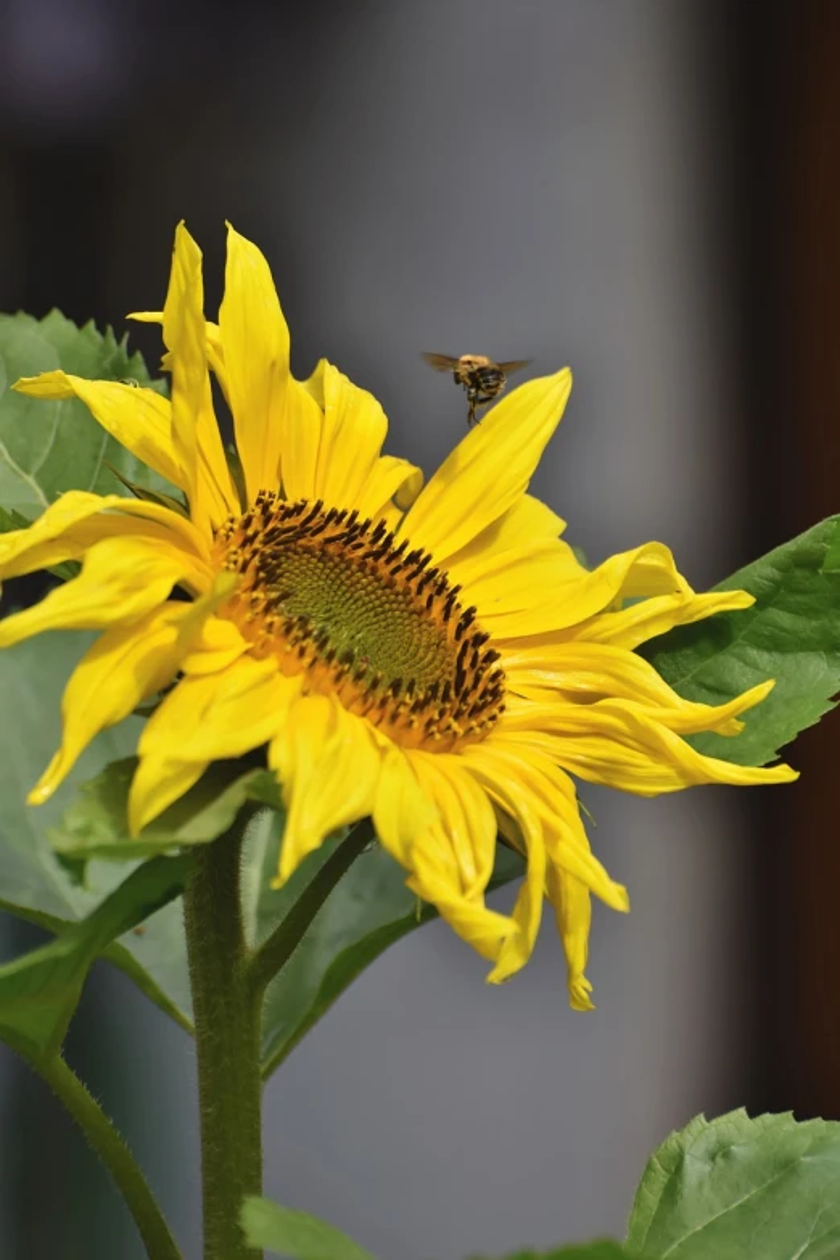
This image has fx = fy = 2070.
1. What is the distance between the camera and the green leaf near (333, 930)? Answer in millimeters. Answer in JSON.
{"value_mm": 419}
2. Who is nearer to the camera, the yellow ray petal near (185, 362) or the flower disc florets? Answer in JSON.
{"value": "yellow ray petal"}
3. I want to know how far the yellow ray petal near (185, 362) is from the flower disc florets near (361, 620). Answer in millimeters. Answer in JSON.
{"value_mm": 68}
